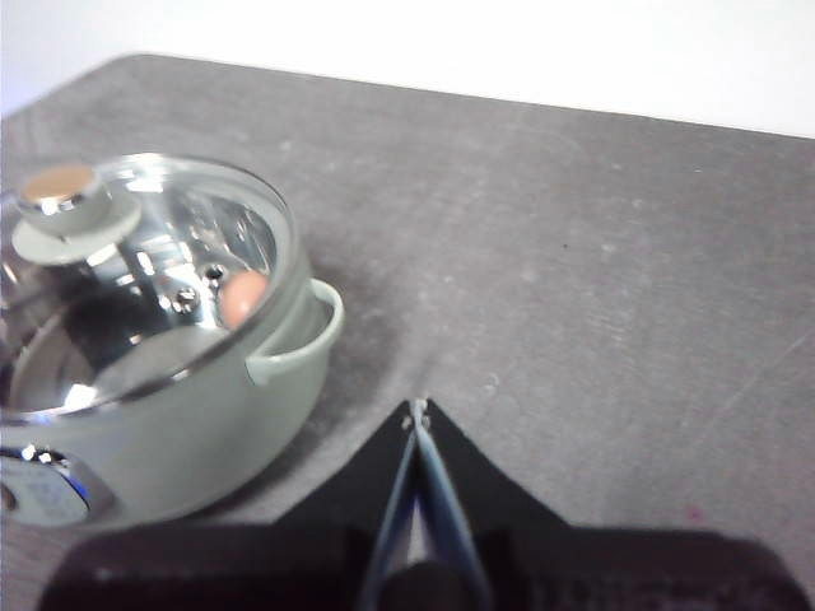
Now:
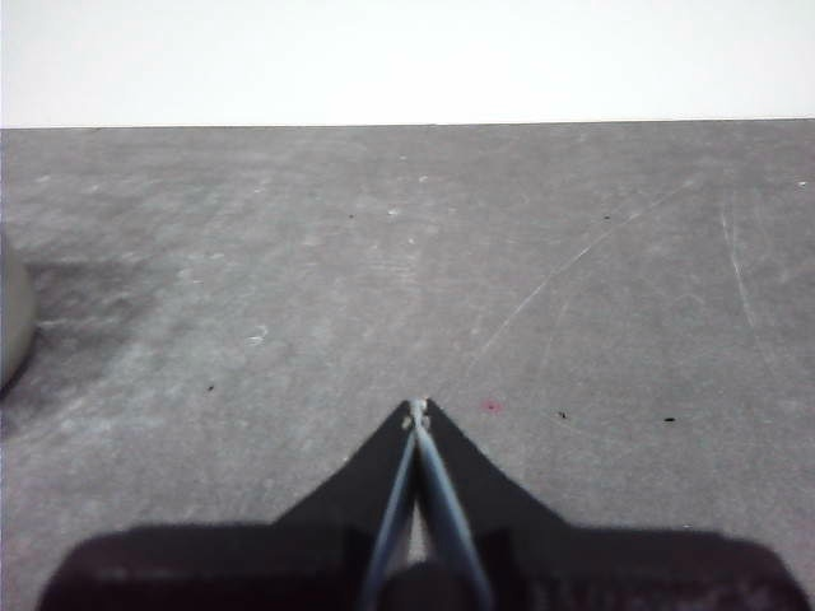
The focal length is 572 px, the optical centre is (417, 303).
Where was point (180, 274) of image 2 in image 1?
[421, 296]
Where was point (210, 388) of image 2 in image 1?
hidden
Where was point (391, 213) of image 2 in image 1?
[605, 249]
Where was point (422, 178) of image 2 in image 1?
[636, 203]
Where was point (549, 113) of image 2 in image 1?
[781, 123]
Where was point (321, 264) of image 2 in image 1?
[541, 307]
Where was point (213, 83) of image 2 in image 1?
[433, 48]
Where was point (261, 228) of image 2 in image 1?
[484, 249]
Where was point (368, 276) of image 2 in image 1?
[584, 332]
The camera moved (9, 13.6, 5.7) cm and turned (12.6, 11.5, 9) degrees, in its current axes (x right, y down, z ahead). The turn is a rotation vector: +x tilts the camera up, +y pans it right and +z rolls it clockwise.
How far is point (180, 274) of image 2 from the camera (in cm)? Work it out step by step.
In image 1: (421, 296)
Lens distortion: small
With the camera's turn undone = (421, 296) rotated by (-12.6, -11.5, -9) degrees = (313, 433)
Shift in y = 433 - 274 = 159 px
Pixels from centre = 433 - 303 = 130 px
Depth = (focal length × move down - pixels from centre × move ahead) / shift = (572 × 13.6 - 130 × 5.7) / 159 = (7779.2 - 741) / 159 = 7038.2 / 159 = 44.3 cm
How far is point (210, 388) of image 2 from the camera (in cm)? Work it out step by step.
In image 1: hidden, so can't triangulate
Depth by eye ≈ 32.8 cm
